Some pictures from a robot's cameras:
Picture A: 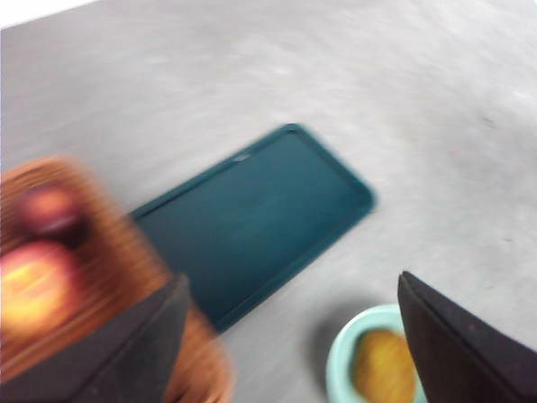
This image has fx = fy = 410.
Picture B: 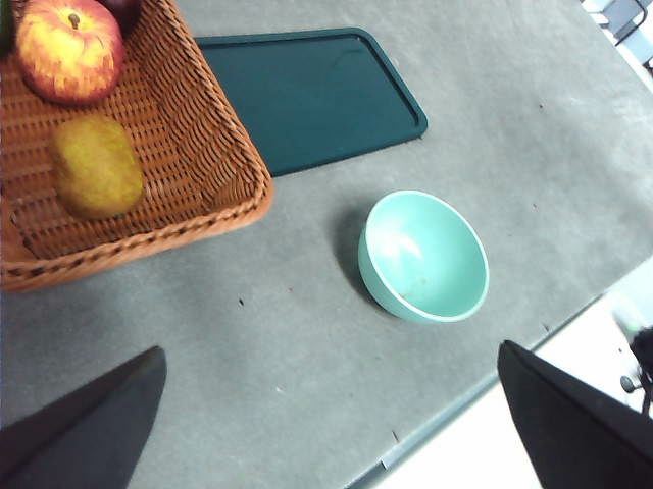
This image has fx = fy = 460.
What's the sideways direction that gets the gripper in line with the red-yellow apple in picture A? left
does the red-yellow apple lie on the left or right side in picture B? left
